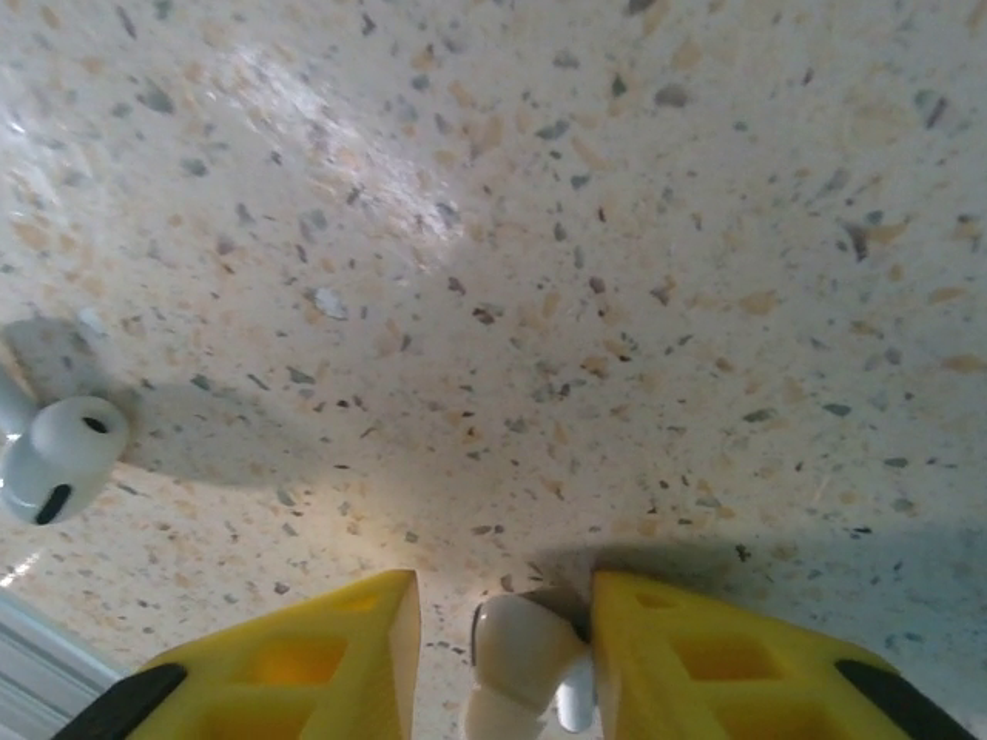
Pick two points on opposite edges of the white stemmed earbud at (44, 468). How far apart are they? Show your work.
True size: about 2.0 cm
Opposite edges: (29, 521), (65, 400)
Size in pixels = sqrt((65 - 29)^2 + (521 - 400)^2) = 126 px
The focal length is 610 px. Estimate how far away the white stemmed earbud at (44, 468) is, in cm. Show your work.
Depth = focal length * true size / size in pixels = 610 * 2.0 / 126 = 9.7 cm
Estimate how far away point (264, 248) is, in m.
0.075
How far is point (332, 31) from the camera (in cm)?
6.0
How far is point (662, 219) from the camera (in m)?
0.062
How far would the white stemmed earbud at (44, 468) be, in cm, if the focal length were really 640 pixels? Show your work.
Depth = focal length * true size / size in pixels = 640 * 2.0 / 126 = 10.2 cm
